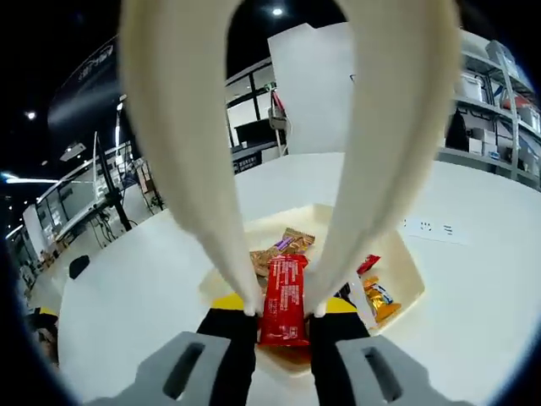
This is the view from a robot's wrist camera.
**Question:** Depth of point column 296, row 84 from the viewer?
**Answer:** ~199.3 cm

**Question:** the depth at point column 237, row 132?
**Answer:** ~322.0 cm

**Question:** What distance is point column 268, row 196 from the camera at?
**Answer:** ~42.4 cm

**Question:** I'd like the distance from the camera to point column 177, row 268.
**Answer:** ~22.5 cm

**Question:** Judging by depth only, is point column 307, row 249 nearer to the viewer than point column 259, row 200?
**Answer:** yes

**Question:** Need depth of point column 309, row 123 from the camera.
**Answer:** ~222.3 cm

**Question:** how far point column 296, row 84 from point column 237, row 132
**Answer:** ~163.5 cm

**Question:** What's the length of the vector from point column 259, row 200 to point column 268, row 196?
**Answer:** ~2.4 cm

